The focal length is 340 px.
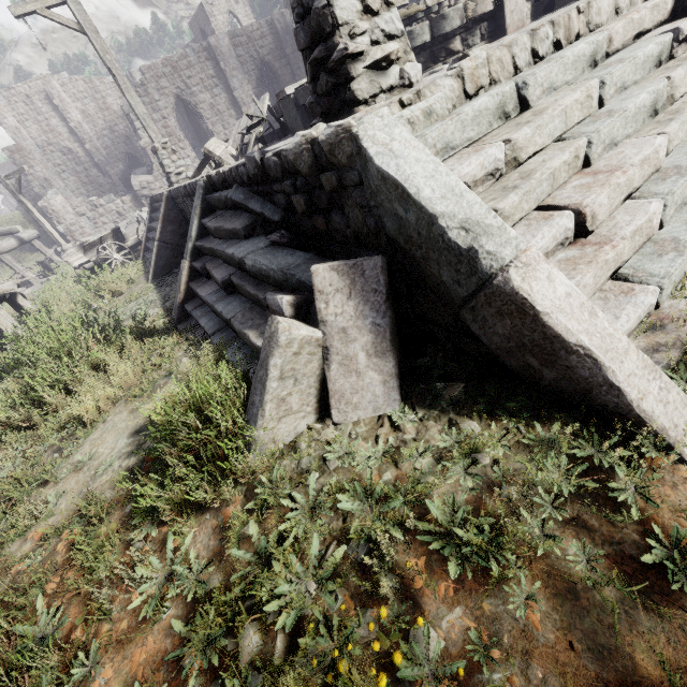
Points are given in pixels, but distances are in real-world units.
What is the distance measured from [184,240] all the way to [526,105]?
27.7 ft

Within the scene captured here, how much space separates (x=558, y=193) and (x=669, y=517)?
1957 mm

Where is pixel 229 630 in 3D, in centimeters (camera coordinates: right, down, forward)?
(-56, 140, 168)

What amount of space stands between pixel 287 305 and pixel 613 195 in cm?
229

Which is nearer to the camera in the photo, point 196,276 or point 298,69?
point 196,276

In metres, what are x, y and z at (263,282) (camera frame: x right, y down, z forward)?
(-0.78, -0.59, 3.34)

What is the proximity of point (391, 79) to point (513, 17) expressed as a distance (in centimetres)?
539

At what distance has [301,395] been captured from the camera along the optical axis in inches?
96.6

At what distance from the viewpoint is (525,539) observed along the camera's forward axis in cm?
152

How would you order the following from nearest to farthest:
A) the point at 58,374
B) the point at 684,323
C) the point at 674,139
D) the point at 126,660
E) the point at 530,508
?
the point at 530,508, the point at 126,660, the point at 684,323, the point at 674,139, the point at 58,374

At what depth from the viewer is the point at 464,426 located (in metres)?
2.05

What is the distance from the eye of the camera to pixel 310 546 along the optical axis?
5.91 ft

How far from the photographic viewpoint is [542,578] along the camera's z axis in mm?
1414

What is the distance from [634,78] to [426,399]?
3.11m

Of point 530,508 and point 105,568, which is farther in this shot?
point 105,568

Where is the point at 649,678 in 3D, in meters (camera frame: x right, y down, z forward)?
(1.01, 1.11, 1.14)

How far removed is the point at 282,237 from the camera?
3322 millimetres

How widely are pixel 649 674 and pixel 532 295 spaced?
58.3 inches

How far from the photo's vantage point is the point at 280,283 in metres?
3.02

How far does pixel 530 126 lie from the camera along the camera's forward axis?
2.30m

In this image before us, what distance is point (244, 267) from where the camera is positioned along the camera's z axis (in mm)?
3498

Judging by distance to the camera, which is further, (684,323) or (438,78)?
(438,78)

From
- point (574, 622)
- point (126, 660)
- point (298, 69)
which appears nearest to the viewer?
point (574, 622)
